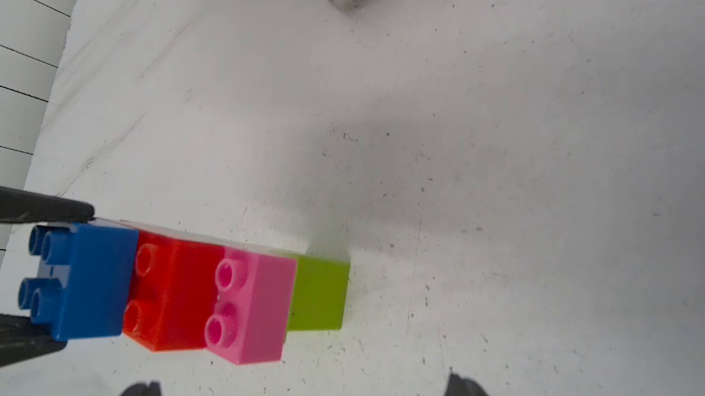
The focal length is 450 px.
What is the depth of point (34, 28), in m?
0.688
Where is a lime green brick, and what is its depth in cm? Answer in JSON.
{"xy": [317, 305], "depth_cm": 21.2}
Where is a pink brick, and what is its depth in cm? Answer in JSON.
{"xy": [246, 325], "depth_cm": 14.2}
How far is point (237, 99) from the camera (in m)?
0.333
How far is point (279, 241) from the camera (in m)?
0.268
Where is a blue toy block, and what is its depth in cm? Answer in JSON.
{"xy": [73, 297], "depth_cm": 13.5}
